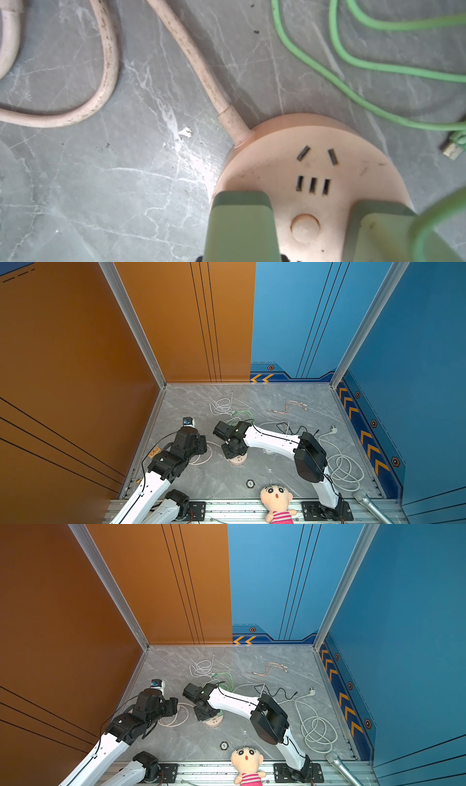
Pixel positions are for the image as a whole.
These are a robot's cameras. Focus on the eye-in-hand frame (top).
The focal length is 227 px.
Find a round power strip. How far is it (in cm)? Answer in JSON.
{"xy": [364, 169], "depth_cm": 10.3}
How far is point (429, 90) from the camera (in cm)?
12.0
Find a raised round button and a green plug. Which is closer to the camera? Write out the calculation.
Raised round button: at (305, 227), depth ≈ 10.9 cm
Green plug: at (239, 222), depth ≈ 8.7 cm
Depths: 8.7 < 10.9
Closer to the camera: green plug
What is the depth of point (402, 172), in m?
0.13
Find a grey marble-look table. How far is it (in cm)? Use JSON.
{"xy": [67, 187], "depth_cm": 15.7}
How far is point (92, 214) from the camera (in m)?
0.16
